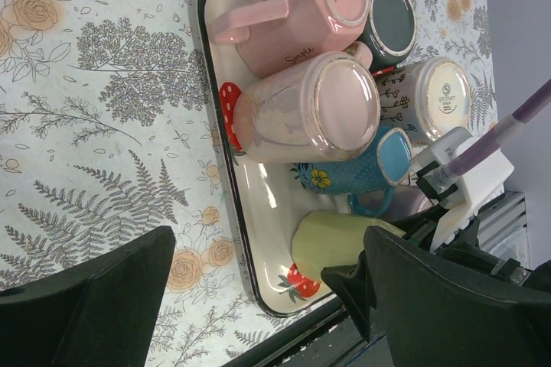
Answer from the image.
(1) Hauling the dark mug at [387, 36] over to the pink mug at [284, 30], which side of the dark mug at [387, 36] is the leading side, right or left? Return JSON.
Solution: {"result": "left"}
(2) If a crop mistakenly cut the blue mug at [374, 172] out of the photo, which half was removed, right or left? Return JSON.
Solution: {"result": "right"}
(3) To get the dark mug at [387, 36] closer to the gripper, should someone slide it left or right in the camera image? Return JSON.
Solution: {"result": "left"}
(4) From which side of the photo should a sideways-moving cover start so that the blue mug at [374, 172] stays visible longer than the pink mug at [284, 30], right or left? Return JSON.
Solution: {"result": "left"}
